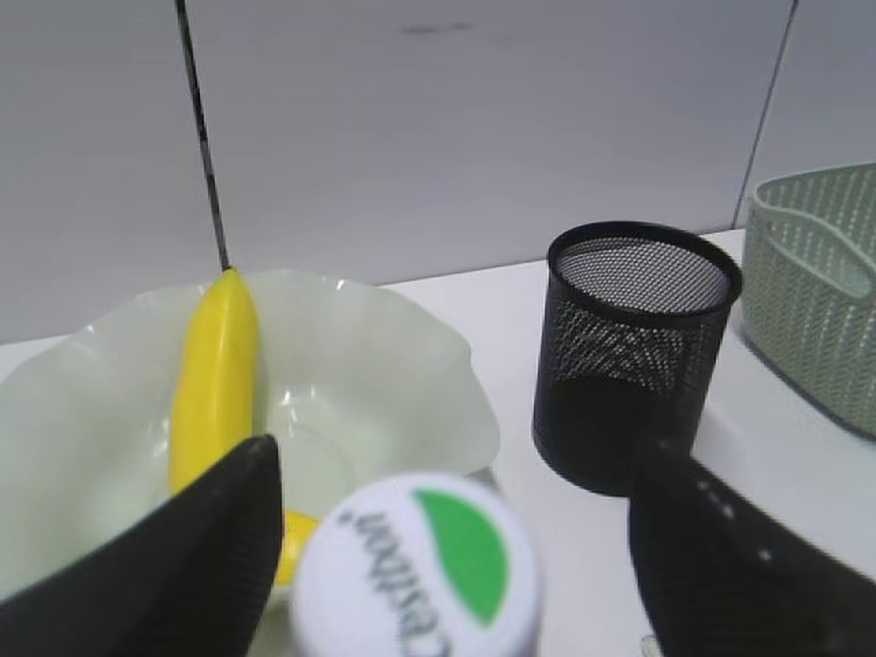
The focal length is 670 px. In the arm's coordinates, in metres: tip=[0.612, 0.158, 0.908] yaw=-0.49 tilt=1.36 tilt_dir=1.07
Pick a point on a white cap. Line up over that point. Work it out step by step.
White cap: at (418, 576)
Where the gripper would land: below the image
Gap right in the image ≈ -0.006 m
Gap up in the image ≈ -0.031 m (measured in the arm's xy plane; from this camera angle, the point appears above the landing spot)
Image right, in the arm's axes = (cos(yaw), sin(yaw)) = (cos(-0.49), sin(-0.49)) = (0.882, -0.471)
Image up, in the arm's axes = (-sin(yaw), cos(yaw)) = (0.471, 0.882)
Move = gap right · image right + gap up · image up = -0.006 · (0.882, -0.471) + (-0.031) · (0.471, 0.882) = (-0.020, -0.025) m
New position = tip + move = (0.612, 0.158) + (-0.020, -0.025) = (0.592, 0.133) m
Length of the move = √((-0.020)² + (-0.025)²) = 0.032 m
Lined up before moving (within 0.02 m)? 0.032 ≥ 0.02, so no
